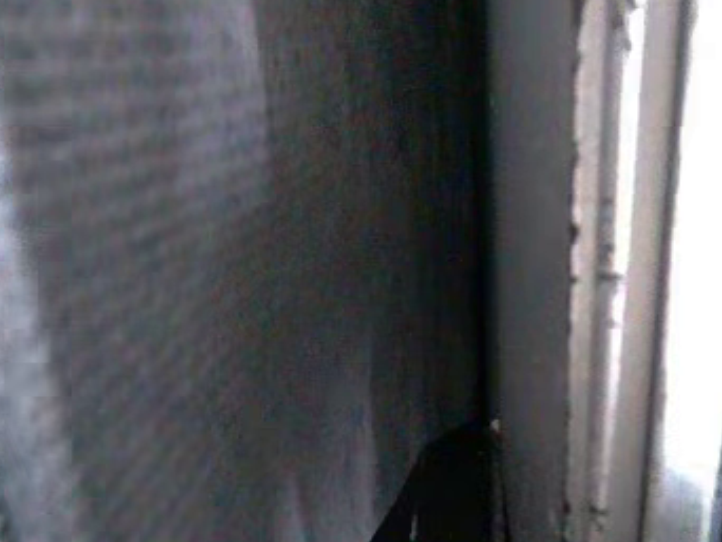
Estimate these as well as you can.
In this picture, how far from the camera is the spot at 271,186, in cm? 7.2 cm
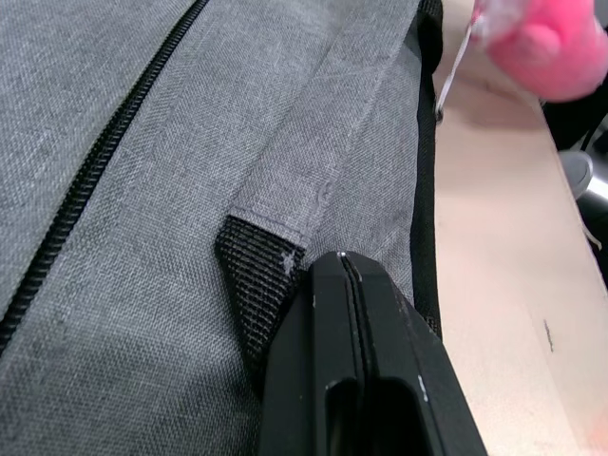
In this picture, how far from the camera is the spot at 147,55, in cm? 9.7 cm
